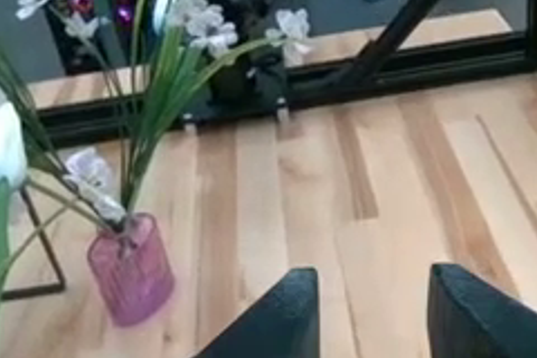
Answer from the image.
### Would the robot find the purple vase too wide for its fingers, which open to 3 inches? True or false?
False

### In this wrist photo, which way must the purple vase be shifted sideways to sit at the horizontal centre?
Right

